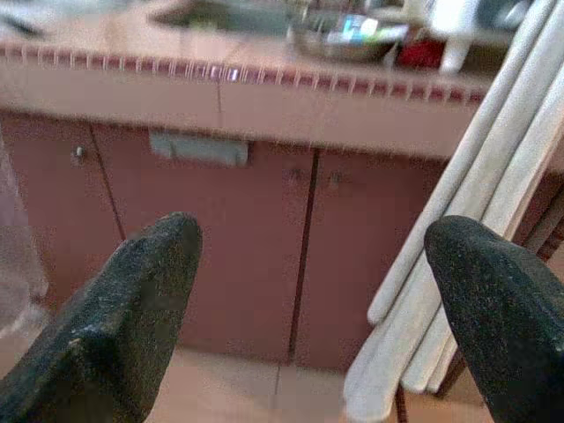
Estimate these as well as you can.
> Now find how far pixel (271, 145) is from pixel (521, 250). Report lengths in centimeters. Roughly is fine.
44 centimeters
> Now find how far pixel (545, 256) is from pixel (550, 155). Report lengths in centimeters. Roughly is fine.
24 centimeters
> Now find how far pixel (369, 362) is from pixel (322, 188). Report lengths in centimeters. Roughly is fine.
31 centimeters
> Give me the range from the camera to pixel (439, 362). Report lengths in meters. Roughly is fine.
0.59 meters
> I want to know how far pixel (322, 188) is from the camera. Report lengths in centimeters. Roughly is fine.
54 centimeters
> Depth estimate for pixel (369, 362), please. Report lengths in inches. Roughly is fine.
24 inches
